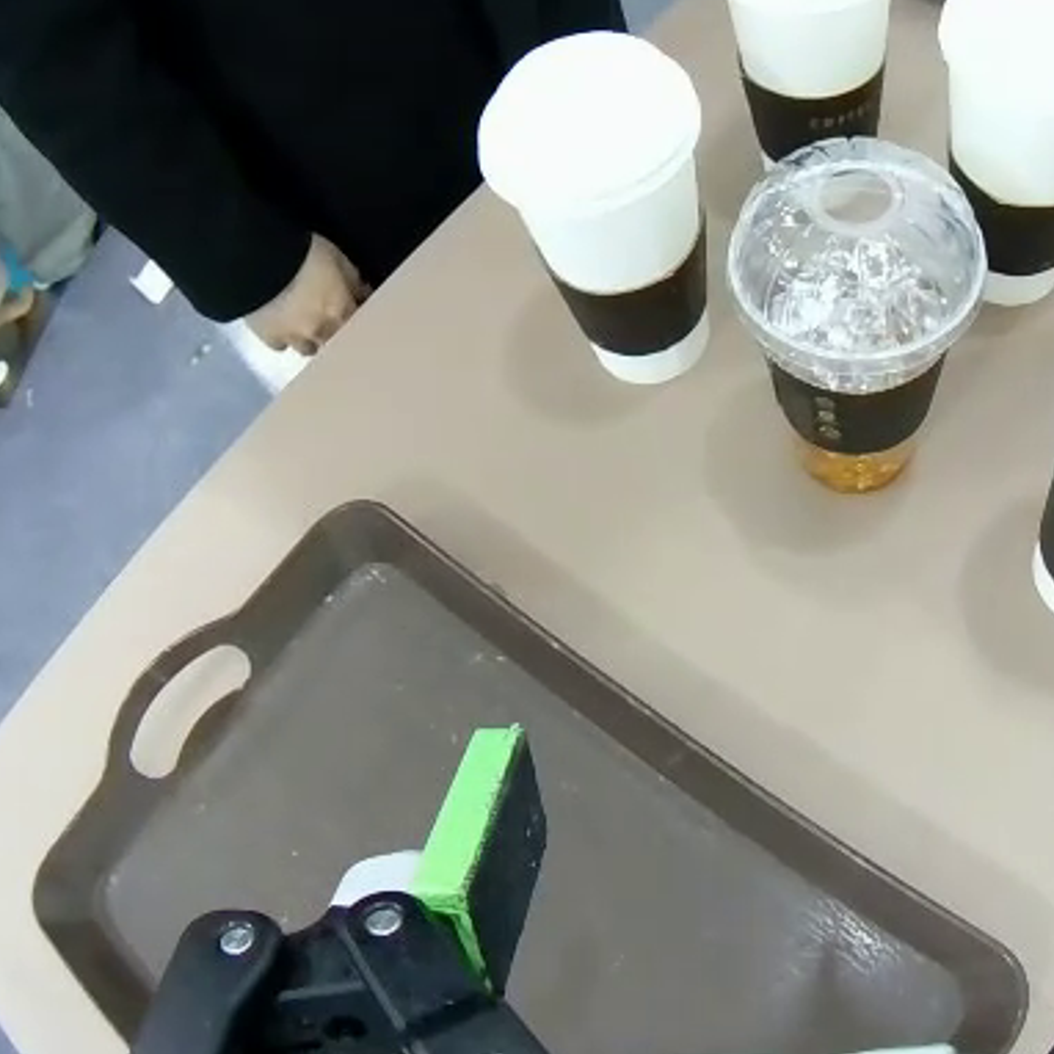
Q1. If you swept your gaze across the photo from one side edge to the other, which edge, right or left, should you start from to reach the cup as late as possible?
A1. Left.

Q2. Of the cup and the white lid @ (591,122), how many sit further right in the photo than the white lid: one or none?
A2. One.

